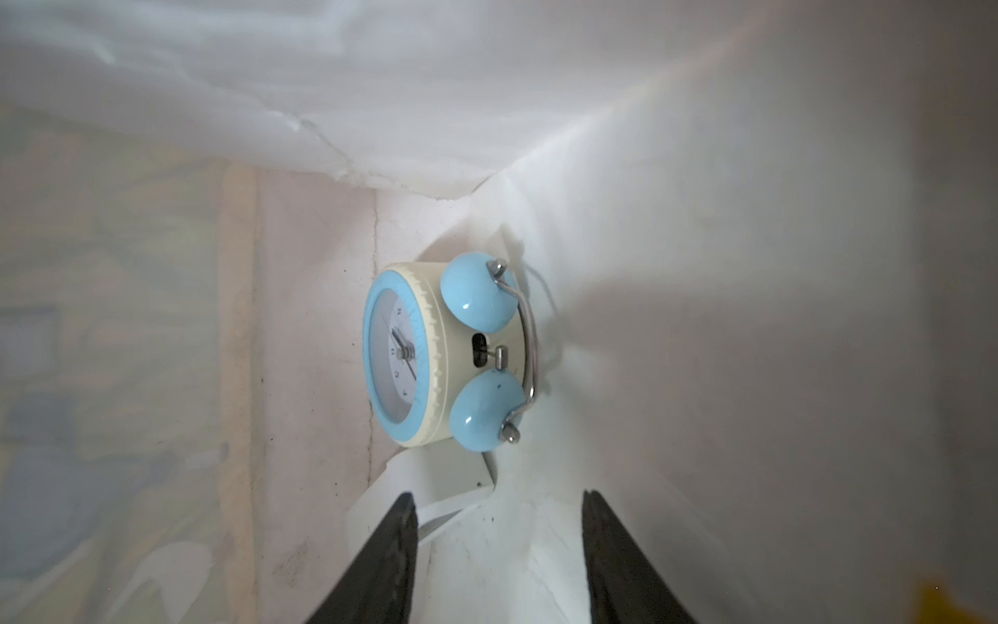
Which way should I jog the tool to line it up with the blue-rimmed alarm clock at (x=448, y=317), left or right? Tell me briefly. Left, that's it.
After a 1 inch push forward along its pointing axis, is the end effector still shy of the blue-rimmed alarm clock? Yes
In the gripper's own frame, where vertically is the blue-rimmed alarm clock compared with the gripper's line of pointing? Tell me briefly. Just 1 inch up.
